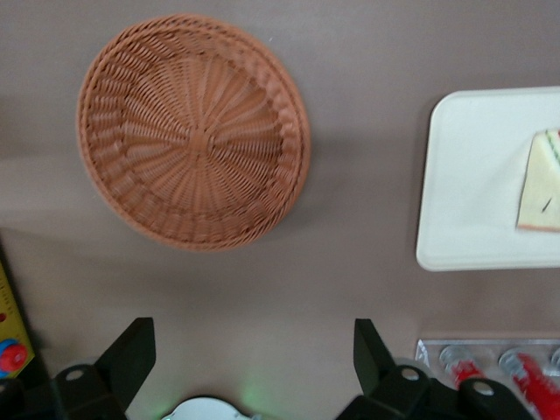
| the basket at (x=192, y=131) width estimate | 288 millimetres |
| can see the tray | Yes |
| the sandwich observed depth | 474 millimetres |
